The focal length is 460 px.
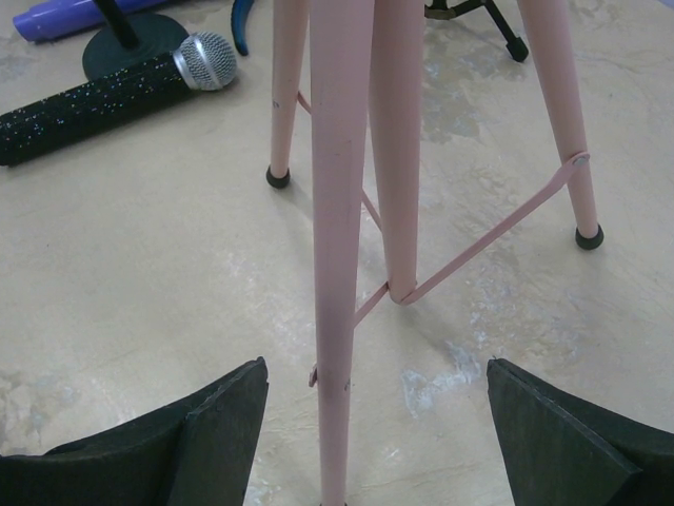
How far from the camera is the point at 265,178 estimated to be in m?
0.407

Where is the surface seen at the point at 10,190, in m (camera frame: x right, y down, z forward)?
(-0.293, -0.056, 0.441)

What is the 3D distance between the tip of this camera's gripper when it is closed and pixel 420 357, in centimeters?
18.3

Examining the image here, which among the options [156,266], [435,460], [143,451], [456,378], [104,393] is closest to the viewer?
[143,451]

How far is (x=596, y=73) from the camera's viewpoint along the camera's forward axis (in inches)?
16.16

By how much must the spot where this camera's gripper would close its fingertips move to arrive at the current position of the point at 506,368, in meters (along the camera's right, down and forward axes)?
(0.034, -0.006, -0.022)

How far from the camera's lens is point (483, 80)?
424 millimetres

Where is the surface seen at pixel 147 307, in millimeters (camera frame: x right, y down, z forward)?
(-145, 42, 368)

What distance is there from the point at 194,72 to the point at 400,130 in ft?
1.071

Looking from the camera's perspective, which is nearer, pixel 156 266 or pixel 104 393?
pixel 104 393

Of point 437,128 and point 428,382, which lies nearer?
point 428,382

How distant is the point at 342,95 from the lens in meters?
0.103

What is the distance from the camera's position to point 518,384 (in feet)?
0.361

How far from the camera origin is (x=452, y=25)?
462 mm

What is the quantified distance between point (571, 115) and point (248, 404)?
0.167 meters

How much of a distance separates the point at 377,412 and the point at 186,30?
1.455ft

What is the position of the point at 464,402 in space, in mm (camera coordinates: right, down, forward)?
(87, 101, 301)

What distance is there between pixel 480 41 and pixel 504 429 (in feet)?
1.406

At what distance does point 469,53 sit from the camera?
442 millimetres

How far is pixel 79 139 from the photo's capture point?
1.472 ft

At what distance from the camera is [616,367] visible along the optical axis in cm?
29.5

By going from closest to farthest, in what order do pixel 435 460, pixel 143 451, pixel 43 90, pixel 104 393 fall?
pixel 143 451, pixel 435 460, pixel 104 393, pixel 43 90

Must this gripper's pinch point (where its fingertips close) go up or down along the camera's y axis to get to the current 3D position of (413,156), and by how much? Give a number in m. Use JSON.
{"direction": "up", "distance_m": 0.075}

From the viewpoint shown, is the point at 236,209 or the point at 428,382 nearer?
the point at 428,382

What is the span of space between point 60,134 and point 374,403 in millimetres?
364

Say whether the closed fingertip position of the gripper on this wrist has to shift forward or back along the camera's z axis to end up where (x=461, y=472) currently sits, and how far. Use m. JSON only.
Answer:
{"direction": "forward", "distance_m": 0.137}

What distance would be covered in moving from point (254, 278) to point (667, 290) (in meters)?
0.312
